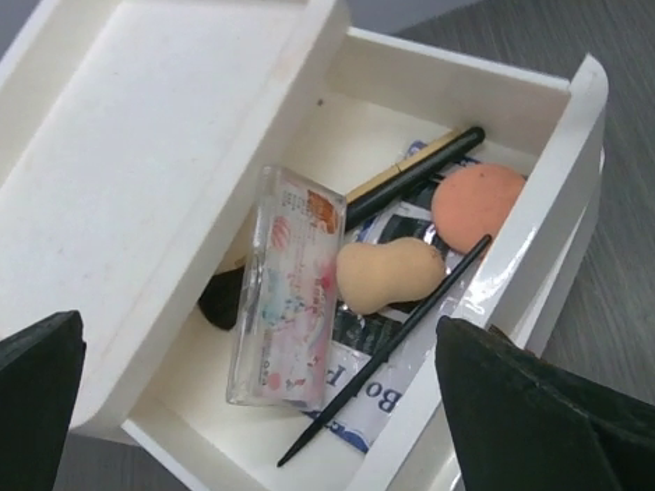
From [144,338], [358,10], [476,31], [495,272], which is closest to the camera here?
[495,272]

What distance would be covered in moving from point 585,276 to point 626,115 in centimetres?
13.8

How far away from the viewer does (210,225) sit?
0.929 ft

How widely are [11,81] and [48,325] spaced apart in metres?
0.300

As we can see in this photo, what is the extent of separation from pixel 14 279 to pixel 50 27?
164 millimetres

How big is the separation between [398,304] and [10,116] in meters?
0.267

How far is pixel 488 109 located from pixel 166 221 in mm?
175

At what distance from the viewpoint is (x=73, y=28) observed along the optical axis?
1.247 ft

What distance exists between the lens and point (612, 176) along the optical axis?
479mm

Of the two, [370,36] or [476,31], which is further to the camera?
[476,31]

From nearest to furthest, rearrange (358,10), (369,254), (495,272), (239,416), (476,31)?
(495,272), (369,254), (239,416), (476,31), (358,10)

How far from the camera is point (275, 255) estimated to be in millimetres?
288

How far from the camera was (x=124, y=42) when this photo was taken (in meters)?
0.380

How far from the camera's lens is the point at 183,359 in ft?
1.154

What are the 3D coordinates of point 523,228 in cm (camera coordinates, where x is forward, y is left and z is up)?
(25.6, -7.9, 0.7)

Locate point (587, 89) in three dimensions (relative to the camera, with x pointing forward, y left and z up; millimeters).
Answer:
(272, -111, 67)

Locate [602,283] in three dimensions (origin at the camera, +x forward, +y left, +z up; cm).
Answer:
(45.1, -19.5, -2.8)

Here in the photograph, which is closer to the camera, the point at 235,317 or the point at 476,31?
the point at 235,317

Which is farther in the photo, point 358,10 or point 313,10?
point 358,10

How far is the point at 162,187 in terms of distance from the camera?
1.034 ft

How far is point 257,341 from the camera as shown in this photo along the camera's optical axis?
10.89 inches

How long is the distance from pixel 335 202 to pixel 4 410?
0.793 ft

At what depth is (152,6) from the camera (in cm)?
38.3
